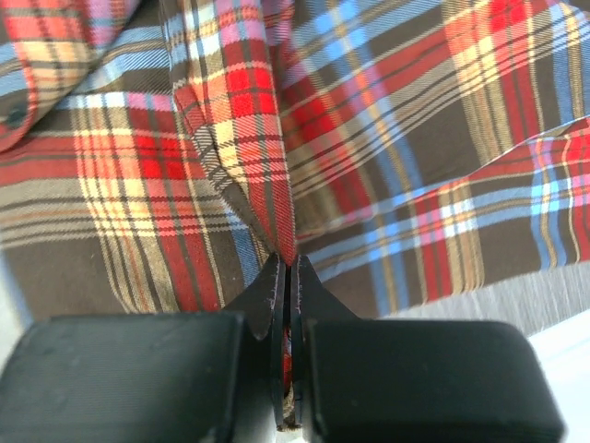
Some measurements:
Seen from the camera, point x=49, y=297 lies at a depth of 165 mm.
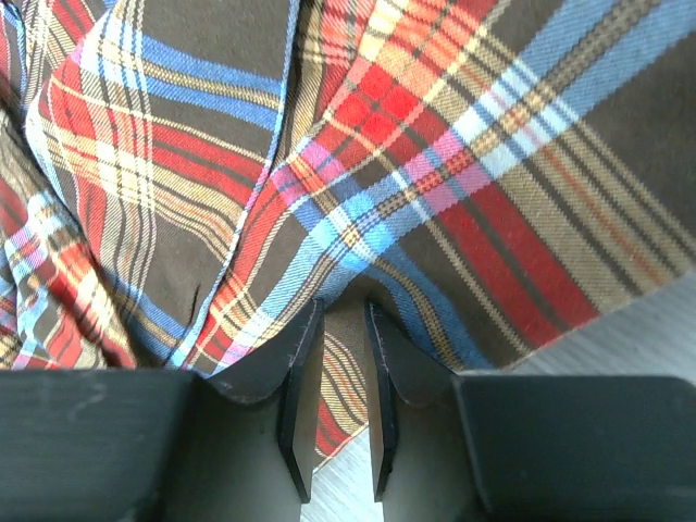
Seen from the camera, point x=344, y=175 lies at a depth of 131 mm.
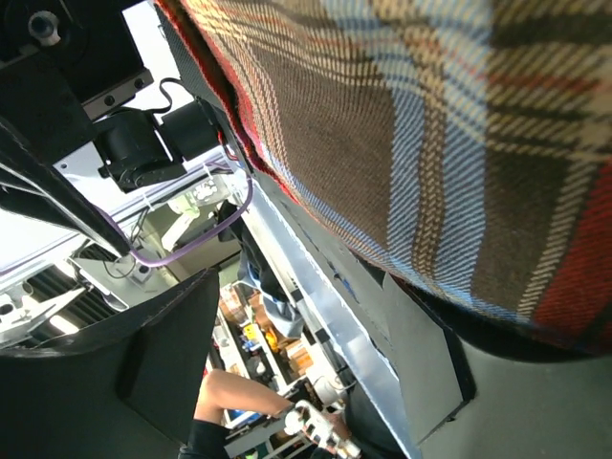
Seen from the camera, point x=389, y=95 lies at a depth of 66 mm.
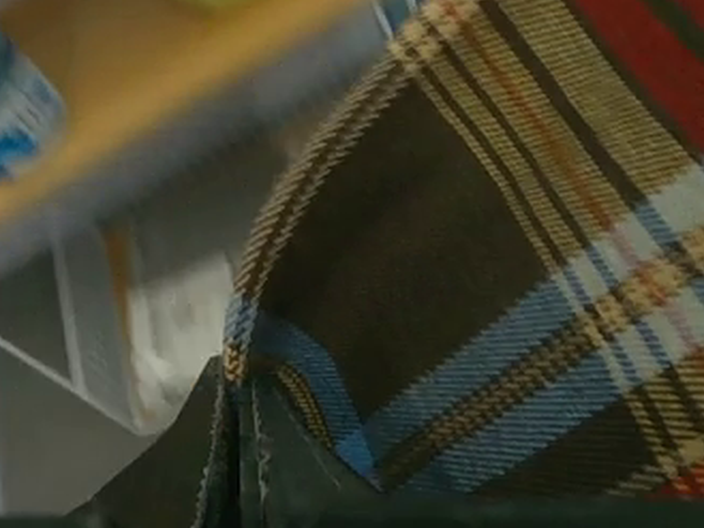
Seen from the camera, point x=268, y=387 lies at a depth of 128 mm.
